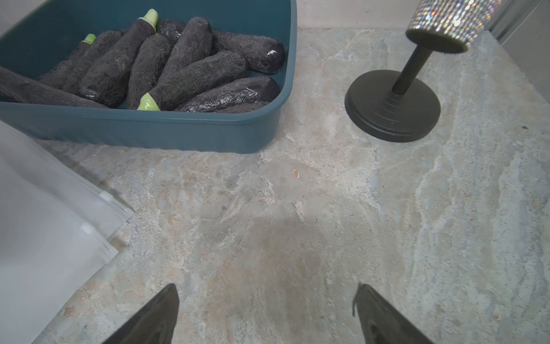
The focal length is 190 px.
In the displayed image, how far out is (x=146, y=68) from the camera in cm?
24.8

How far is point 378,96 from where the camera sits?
248mm

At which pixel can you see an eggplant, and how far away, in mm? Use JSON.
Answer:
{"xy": [193, 77], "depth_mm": 231}

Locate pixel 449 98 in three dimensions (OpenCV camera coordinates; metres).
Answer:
(0.256, -0.109, 0.269)

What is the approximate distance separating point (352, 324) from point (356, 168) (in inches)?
5.60

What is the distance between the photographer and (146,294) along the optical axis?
0.556 feet

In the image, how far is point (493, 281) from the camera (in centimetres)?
16.7

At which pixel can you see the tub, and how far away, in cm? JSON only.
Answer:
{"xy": [179, 131], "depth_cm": 18.5}

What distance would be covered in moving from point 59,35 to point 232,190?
13.32 inches

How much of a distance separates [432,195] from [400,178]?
0.110 feet

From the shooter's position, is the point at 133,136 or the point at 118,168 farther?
the point at 118,168

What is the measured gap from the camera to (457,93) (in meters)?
0.274

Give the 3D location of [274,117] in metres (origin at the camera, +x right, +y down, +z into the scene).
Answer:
(0.007, -0.057, 0.184)

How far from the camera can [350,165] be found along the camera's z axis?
223 mm

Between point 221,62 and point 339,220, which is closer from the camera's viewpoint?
point 339,220

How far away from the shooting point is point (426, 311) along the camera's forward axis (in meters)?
0.159

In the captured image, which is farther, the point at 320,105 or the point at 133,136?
the point at 320,105

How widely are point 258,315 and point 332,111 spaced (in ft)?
0.782

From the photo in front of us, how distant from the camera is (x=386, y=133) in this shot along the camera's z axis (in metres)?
0.232
